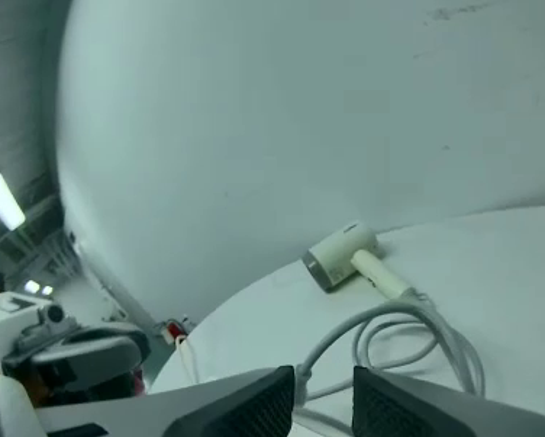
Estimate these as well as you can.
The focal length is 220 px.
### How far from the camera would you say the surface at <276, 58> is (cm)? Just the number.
36.6

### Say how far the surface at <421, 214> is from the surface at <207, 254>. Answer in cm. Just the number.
72.6

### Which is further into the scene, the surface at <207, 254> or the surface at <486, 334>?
surface at <207, 254>

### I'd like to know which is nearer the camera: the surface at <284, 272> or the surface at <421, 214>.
surface at <421, 214>

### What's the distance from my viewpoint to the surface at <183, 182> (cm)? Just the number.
69.7

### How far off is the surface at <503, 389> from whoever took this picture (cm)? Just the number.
7.7

